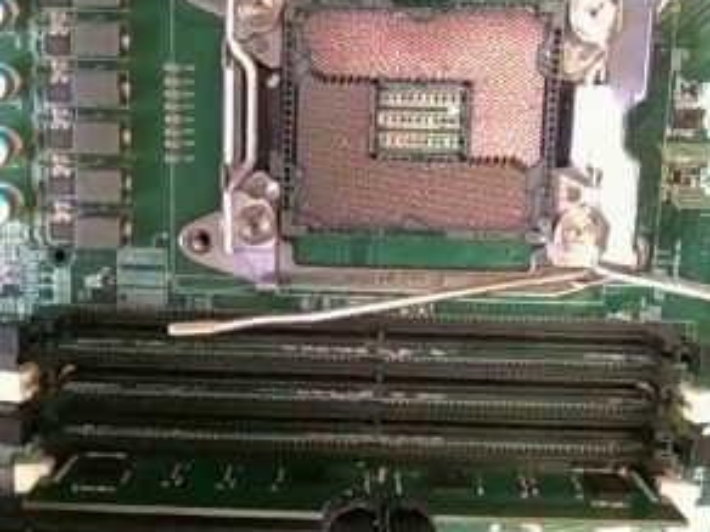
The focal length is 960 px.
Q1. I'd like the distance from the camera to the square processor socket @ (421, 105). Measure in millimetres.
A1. 206

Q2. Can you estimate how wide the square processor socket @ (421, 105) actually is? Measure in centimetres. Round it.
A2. 6

